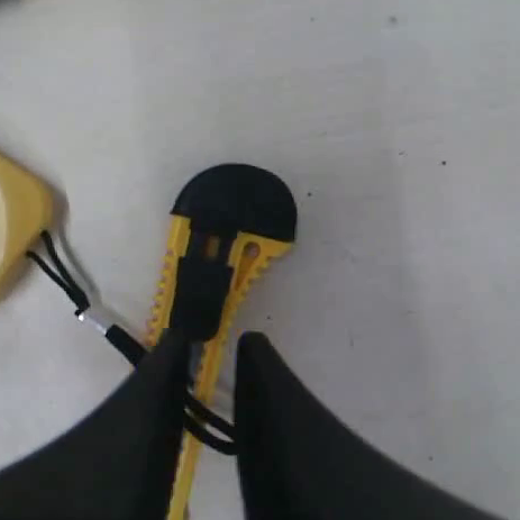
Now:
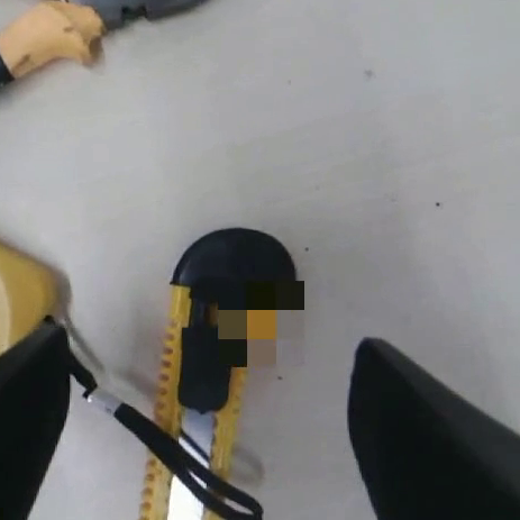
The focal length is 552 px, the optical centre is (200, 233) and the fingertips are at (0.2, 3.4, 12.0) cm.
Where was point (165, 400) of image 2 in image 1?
[156, 327]
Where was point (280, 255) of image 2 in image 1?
[283, 197]
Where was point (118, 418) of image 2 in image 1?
[109, 338]
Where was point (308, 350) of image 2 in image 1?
[298, 295]
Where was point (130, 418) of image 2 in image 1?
[120, 340]
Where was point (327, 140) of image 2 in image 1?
[341, 86]
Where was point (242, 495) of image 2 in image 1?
[223, 423]
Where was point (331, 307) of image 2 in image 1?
[327, 254]
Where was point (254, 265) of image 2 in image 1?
[256, 203]
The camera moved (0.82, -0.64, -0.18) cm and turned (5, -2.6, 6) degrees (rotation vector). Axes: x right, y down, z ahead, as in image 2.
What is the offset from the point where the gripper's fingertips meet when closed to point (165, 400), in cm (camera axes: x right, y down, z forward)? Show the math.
Match in image 1: (156, 327)
Lens distortion: small
Corrected for the turn = (156, 327) rotated by (-5, 2.6, -6) degrees = (193, 380)
Shift in x = 193 - 165 = 28 px
Pixels from centre = 193 - 200 = -7 px
Depth = (focal length · move right - pixels from centre · move ahead) / shift = (552 · 0.82 - (-7) · (-0.18)) / 28 = (452.64 - 1.26) / 28 = 451.38 / 28 = 16.1 cm
Right of the camera = (x - centre x) · depth / focal length = (165 - 200) · 16.1 / 552 = -1.0 cm
Down from the camera = (y - centre y) · depth / focal length = (400 - 233) · 16.1 / 552 = 4.9 cm
From the fingertips = (right, down, depth) - fingertips = (-1.0, 4.9, 16.1) - (0.2, 3.4, 12.0) = (-1.2, 1.5, 4.1) cm
Between the fingers? no
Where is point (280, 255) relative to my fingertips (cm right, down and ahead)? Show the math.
Match in image 1: (283, 197)
Lens distortion: small
Corrected for the turn = (283, 197) rotated by (-5, 2.6, -6) degrees = (307, 235)
Shift in x = 307 - 280 = 27 px
Pixels from centre = 307 - 200 = 107 px
Depth = (focal length · move right - pixels from centre · move ahead) / shift = (552 · 0.82 - 107 · (-0.18)) / 27 = (452.64 - (-19.26)) / 27 = 471.9 / 27 = 17.5 cm
Right of the camera = (x - centre x) · depth / focal length = (280 - 200) · 17.5 / 552 = 2.5 cm
Down from the camera = (y - centre y) · depth / focal length = (255 - 233) · 17.5 / 552 = 0.7 cm
From the fingertips = (right, down, depth) - fingertips = (2.5, 0.7, 17.5) - (0.2, 3.4, 12.0) = (2.3, -2.7, 5.5) cm
Between the fingers? no
